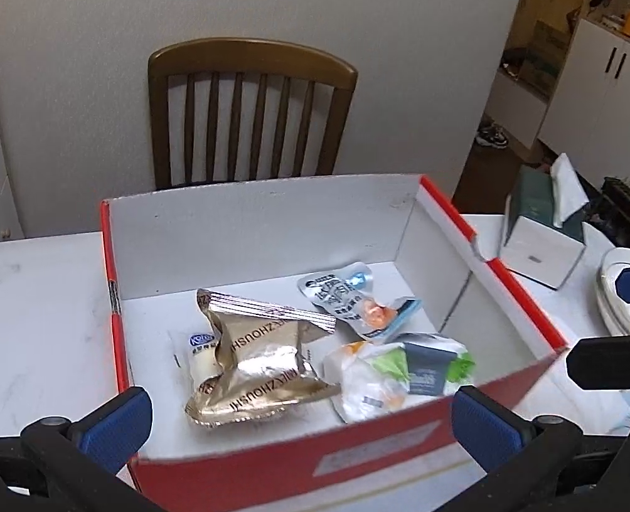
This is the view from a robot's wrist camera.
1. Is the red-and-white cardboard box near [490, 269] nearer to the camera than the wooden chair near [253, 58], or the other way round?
The red-and-white cardboard box.
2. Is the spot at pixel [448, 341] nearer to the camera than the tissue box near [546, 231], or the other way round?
The spot at pixel [448, 341].
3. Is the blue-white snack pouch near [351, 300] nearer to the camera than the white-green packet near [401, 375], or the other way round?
The white-green packet.
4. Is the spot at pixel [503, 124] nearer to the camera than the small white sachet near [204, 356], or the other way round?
The small white sachet near [204, 356].
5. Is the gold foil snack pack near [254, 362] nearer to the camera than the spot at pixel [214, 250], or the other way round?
The gold foil snack pack near [254, 362].
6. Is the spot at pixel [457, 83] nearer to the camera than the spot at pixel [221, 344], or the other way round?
The spot at pixel [221, 344].
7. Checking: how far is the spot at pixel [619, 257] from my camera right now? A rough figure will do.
50 cm.
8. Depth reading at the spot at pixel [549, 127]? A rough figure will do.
240 cm.
